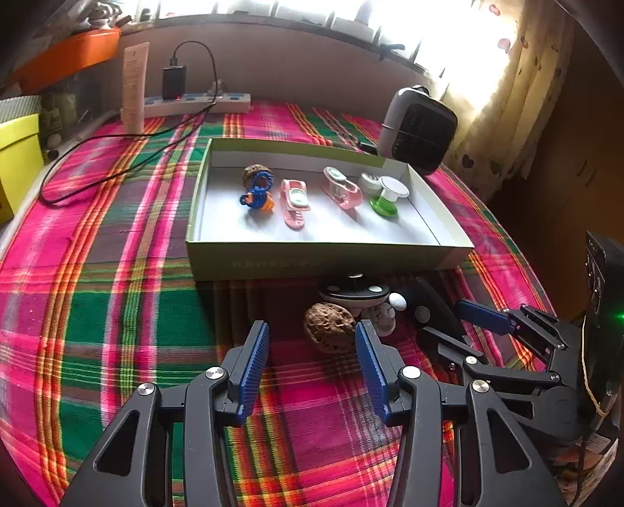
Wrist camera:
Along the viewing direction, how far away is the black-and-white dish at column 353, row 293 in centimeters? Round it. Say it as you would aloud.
Fourteen centimetres.
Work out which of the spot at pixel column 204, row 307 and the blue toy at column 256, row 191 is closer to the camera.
The spot at pixel column 204, row 307.
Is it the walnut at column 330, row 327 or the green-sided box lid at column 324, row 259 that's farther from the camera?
The green-sided box lid.
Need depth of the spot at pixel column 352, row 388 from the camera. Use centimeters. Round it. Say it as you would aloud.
Thirteen centimetres.
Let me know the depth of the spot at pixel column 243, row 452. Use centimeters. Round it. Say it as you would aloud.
Nine centimetres.
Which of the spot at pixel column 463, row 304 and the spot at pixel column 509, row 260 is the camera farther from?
The spot at pixel column 509, row 260.
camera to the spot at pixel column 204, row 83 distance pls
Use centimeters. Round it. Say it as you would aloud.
Forty centimetres.
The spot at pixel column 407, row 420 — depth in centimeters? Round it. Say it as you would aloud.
Six centimetres.
